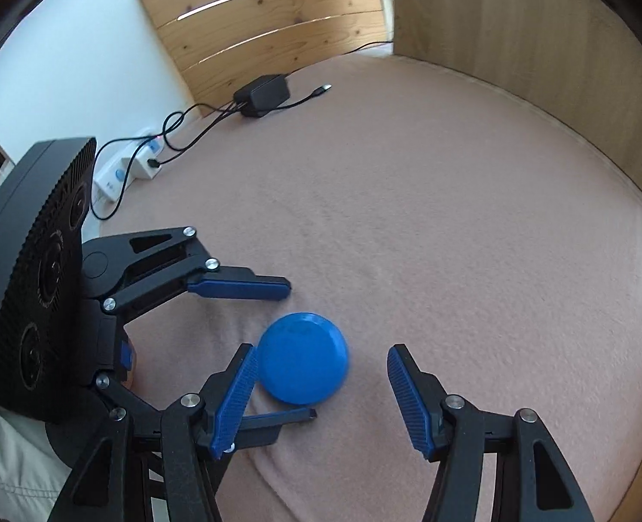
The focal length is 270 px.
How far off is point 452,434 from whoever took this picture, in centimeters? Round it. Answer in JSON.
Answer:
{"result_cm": 6}
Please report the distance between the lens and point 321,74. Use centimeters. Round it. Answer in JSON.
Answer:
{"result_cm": 36}
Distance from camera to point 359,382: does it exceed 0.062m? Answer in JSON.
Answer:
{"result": true}
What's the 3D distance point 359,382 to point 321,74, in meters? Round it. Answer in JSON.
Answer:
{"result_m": 0.43}
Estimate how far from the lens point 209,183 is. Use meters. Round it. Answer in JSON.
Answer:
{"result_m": 0.24}
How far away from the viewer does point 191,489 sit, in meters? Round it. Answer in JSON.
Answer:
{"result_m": 0.04}
